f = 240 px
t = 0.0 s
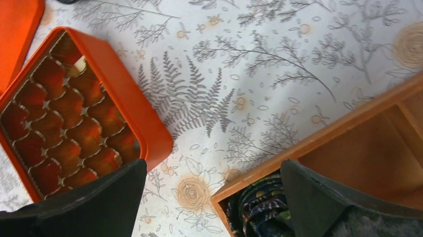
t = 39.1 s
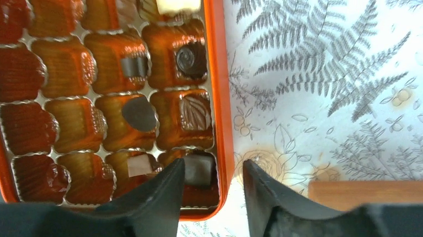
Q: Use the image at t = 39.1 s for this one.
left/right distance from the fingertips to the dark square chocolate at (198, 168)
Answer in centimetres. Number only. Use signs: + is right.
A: -1.2
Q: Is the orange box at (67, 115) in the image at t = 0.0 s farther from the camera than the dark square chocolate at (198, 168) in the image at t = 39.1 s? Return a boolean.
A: true
